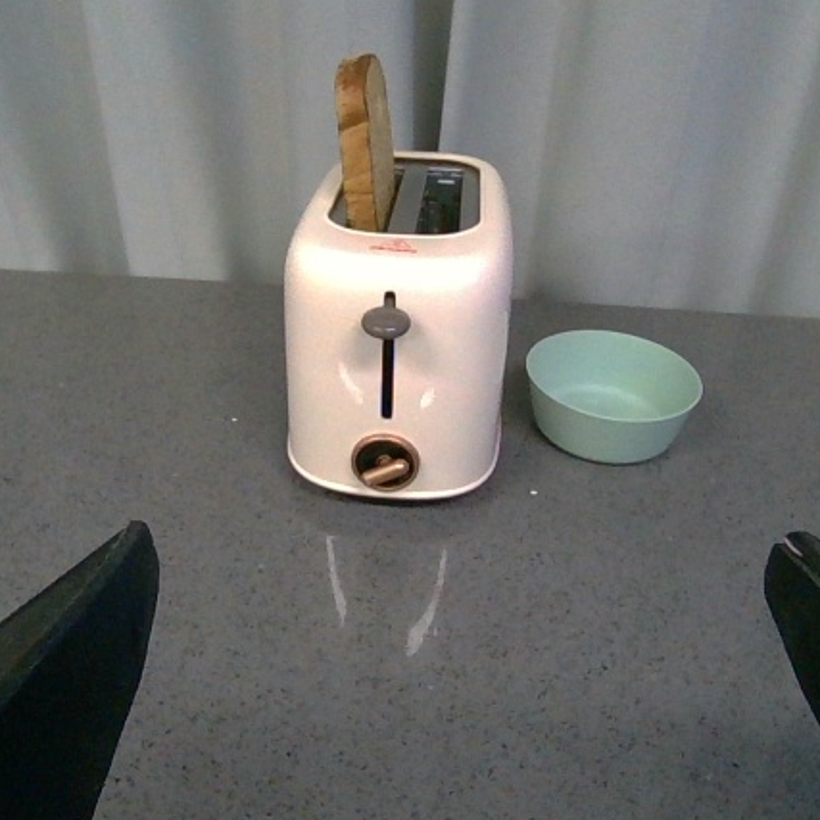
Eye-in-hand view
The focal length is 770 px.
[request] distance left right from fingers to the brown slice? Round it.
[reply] Left 2 centimetres.
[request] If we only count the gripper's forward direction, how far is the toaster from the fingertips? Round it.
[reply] ~27 centimetres.
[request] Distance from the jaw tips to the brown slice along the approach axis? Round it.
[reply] ~37 centimetres.
